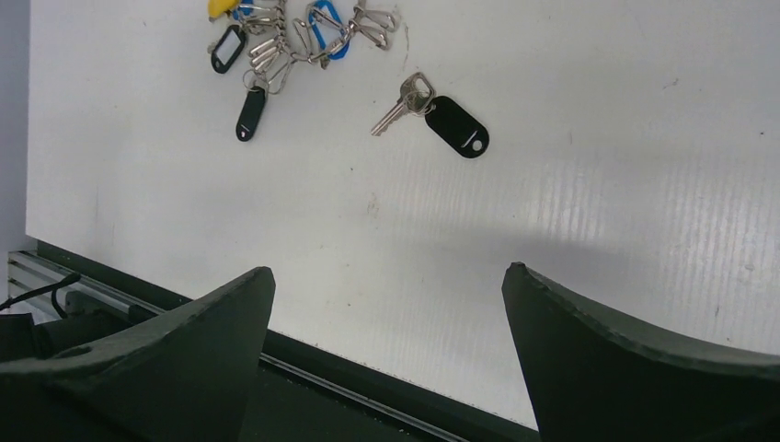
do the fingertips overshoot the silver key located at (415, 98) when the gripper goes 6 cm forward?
no
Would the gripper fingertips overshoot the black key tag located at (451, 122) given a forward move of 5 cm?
no
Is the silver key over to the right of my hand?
yes
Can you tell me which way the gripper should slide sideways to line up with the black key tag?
right
